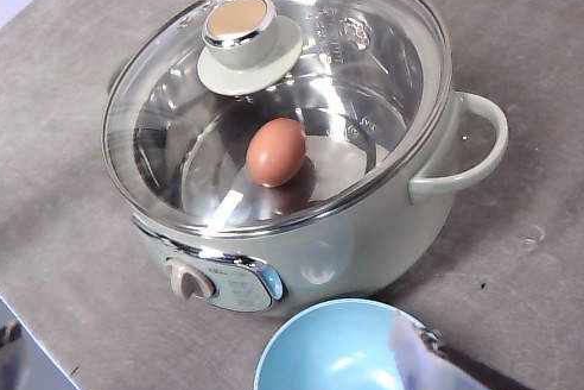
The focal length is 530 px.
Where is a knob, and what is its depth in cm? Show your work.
Position in the image: (190, 282)
Opposite edges: (169, 273), (211, 294)
Apparent span = √((211 - 169)² + (294 - 273)²) = 47 px
Actual span ≈ 3.2 cm
Distance = focal length × actual span / apparent span = 530 × 3.2 / 47 = 36.1 cm
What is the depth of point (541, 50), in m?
0.47
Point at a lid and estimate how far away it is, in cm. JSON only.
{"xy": [336, 50], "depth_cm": 42.2}
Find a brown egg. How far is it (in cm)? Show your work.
Position in the image: (278, 145)
Opposite edges: (268, 185), (285, 118)
Apparent span = √((285 - 268)² + (185 - 118)²) = 69 px
Actual span ≈ 5.4 cm
Distance = focal length × actual span / apparent span = 530 × 5.4 / 69 = 41.5 cm
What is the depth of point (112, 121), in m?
0.41
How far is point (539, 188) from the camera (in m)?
0.41
